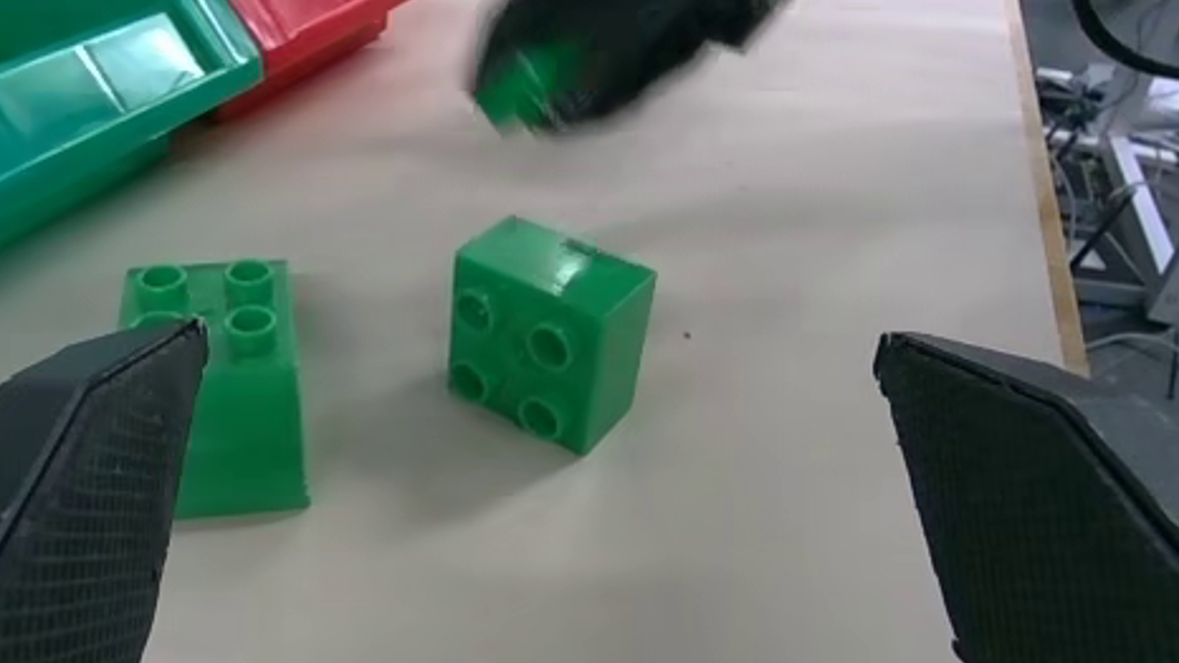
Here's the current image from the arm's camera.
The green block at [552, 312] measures 4 centimetres across.
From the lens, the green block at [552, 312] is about 17 centimetres away.
